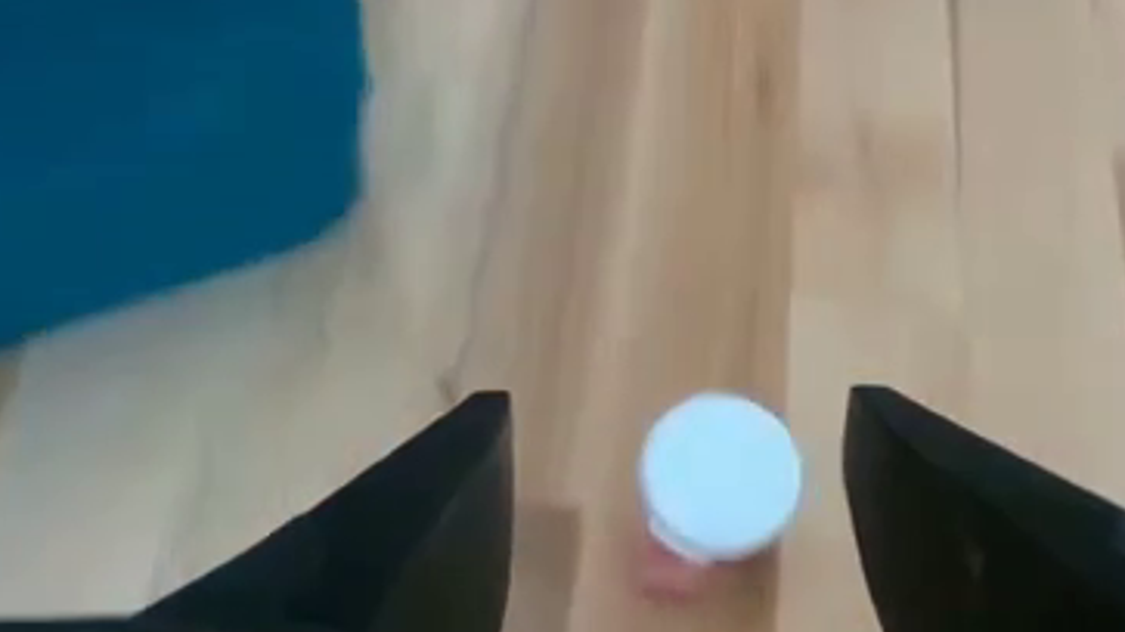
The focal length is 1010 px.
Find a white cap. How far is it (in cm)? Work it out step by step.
Pixel: (720, 456)
Edges: (720, 395), (720, 559)
Apparent size = 559 - 395 = 164 px
Real size ≈ 2.9 cm
Distance = focal length · real size / apparent size = 1010 · 2.9 / 164 = 17.9 cm
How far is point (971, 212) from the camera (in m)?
0.27
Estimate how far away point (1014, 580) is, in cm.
7.1
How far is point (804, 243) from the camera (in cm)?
26.3
